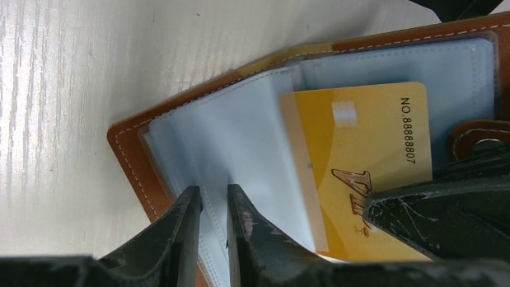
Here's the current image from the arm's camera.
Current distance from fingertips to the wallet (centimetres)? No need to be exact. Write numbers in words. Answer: ten centimetres
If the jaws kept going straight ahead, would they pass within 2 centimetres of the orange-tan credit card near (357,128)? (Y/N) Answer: N
